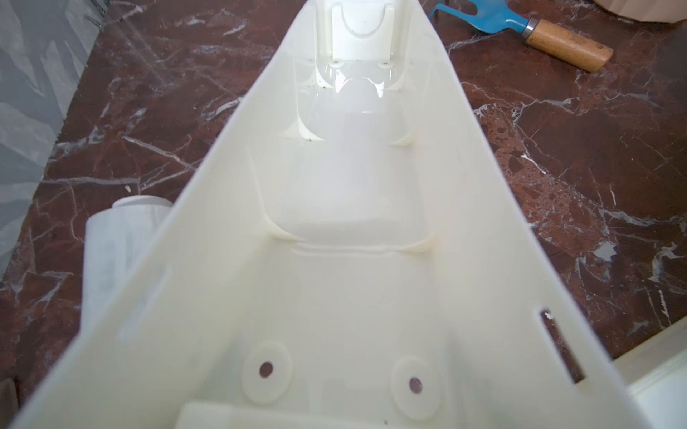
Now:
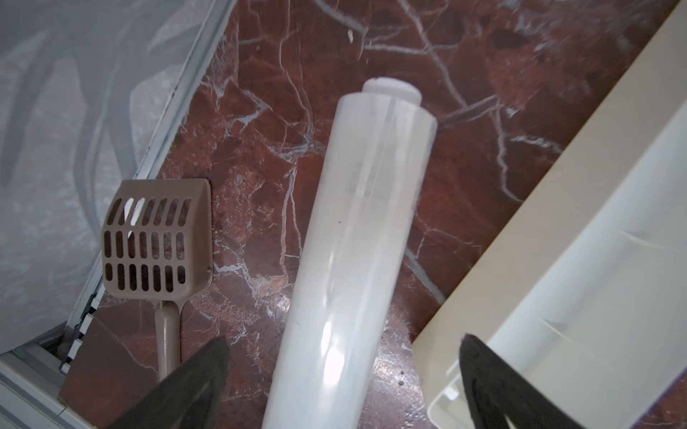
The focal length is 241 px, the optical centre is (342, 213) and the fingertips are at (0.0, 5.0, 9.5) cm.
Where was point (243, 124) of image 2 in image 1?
[46, 302]
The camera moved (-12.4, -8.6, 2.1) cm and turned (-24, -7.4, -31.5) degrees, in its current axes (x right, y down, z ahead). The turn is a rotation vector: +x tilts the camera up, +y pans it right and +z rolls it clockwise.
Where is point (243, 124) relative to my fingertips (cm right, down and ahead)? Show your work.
Same point in image 1: (46, 302)
Lens distortion: small
Corrected for the turn = (46, 302) rotated by (24, 7.4, 31.5) degrees = (120, 51)
Disparity in x = 120 - 243 = -123 px
Pixels from centre = 120 - 342 = -222 px
Depth = (focal length * move right - pixels from centre * move ahead) / disparity = (241 * (-12.4) - (-222) * 2.1) / (-123) = (-2988.4 - (-466.2)) / (-123) = -2522.2 / (-123) = 20.5 cm
Right of the camera ~ -8.4 cm
Down from the camera ~ -7.0 cm
From the fingertips = (right, down, depth) - fingertips = (-8.4, -7.0, 20.5) - (0.0, 5.0, 9.5) = (-8.4, -12.0, 11.0) cm
Between the fingers? no
